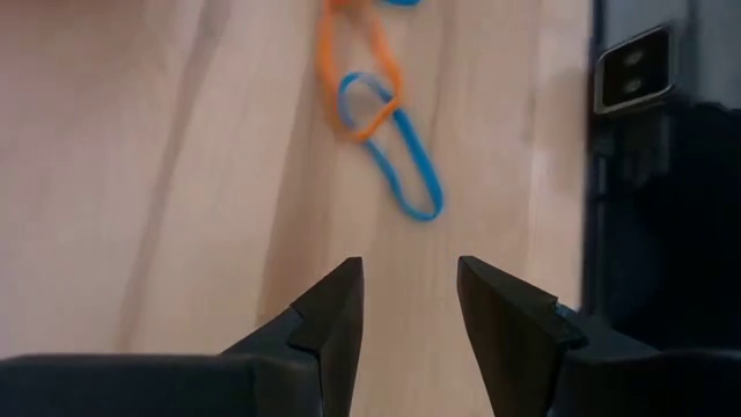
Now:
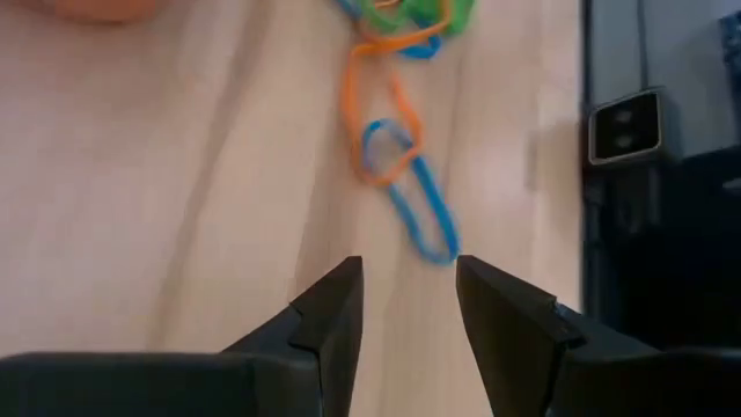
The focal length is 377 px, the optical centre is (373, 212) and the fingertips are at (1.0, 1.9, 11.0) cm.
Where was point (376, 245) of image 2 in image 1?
[355, 203]
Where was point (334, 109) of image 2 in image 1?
[309, 60]
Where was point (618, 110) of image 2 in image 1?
[628, 51]
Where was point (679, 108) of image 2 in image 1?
[696, 45]
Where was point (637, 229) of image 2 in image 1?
[645, 179]
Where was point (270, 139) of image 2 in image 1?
[244, 96]
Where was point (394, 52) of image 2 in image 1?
[375, 0]
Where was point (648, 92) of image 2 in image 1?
[661, 28]
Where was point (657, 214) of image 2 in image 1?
[666, 162]
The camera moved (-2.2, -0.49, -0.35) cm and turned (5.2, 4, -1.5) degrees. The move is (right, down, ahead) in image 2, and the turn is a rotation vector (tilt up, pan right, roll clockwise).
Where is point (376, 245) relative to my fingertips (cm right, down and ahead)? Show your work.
Same point in image 1: (355, 203)
Lens distortion: small
Corrected for the turn = (355, 203) rotated by (-5.2, -4, 1.5) degrees = (328, 236)
Disparity in x = 328 - 376 = -48 px
Pixels from centre = 328 - 373 = -45 px
Depth = (focal length * move right - pixels from centre * move ahead) / disparity = (377 * (-2.2) - (-45) * (-0.35)) / (-48) = (-829.4 - 15.75) / (-48) = -845.15 / (-48) = 17.6 cm
Right of the camera = (x - centre x) * depth / focal length = (376 - 373) * 17.6 / 377 = 0.1 cm
Down from the camera = (y - centre y) * depth / focal length = (245 - 212) * 17.6 / 377 = 1.5 cm
From the fingertips = (right, down, depth) - fingertips = (0.1, 1.5, 17.6) - (1.0, 1.9, 11.0) = (-0.9, -0.4, 6.6) cm
Is that point where the fingertips would close? no
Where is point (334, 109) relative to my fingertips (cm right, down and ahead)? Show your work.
Same point in image 1: (309, 60)
Lens distortion: small
Corrected for the turn = (309, 60) rotated by (-5.2, -4, 1.5) degrees = (288, 95)
Disparity in x = 288 - 334 = -46 px
Pixels from centre = 288 - 373 = -85 px
Depth = (focal length * move right - pixels from centre * move ahead) / disparity = (377 * (-2.2) - (-85) * (-0.35)) / (-46) = (-829.4 - 29.75) / (-46) = -859.15 / (-46) = 18.7 cm
Right of the camera = (x - centre x) * depth / focal length = (334 - 373) * 18.7 / 377 = -1.9 cm
Down from the camera = (y - centre y) * depth / focal length = (109 - 212) * 18.7 / 377 = -5.1 cm
From the fingertips = (right, down, depth) - fingertips = (-1.9, -5.1, 18.7) - (1.0, 1.9, 11.0) = (-2.9, -7.0, 7.7) cm
Is that point where the fingertips would close? no
